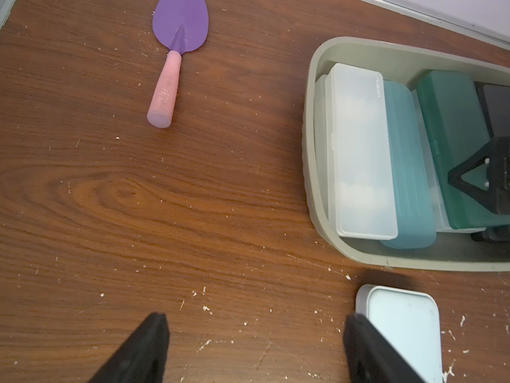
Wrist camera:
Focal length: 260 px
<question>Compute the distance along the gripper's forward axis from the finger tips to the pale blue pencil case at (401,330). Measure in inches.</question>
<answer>about 4.3 in</answer>
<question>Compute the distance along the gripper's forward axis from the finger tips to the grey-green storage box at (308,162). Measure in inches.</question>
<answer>about 7.3 in</answer>
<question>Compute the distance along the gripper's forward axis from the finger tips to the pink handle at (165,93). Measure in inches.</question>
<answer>about 9.3 in</answer>
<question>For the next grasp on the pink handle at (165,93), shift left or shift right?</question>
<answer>left</answer>
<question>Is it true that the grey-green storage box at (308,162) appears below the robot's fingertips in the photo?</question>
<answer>no</answer>
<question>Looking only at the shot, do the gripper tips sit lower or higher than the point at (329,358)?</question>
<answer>higher</answer>
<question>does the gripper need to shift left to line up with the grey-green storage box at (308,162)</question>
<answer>no</answer>
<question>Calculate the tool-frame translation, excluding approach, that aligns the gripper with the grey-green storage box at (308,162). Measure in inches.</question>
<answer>2.2 in right, then 1.3 in down</answer>
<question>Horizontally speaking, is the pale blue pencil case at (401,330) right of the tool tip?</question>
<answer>yes</answer>
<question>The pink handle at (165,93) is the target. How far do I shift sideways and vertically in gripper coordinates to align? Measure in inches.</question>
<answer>4.1 in left, then 1.0 in up</answer>
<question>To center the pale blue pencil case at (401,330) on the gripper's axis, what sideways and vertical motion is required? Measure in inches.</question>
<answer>6.1 in right, then 7.1 in down</answer>
